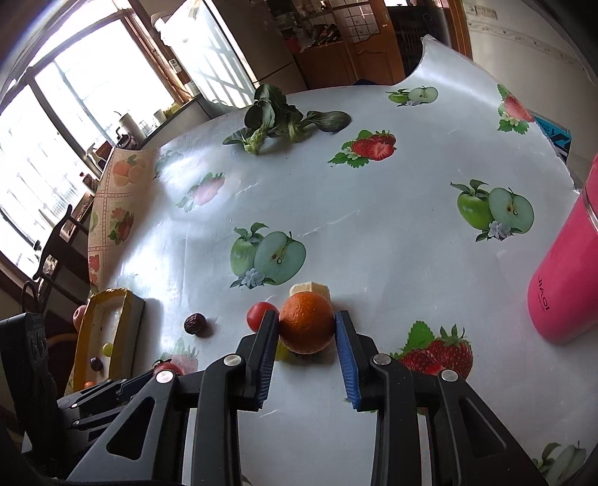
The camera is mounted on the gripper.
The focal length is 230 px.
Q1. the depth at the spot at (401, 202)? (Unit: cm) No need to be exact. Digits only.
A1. 22

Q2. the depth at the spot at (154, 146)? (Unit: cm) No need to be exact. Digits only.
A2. 114

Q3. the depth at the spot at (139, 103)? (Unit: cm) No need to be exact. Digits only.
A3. 100

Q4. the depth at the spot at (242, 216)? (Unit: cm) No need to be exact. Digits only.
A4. 28

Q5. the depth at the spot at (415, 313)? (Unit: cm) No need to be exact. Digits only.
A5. 16

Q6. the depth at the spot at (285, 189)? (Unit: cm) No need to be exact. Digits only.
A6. 28

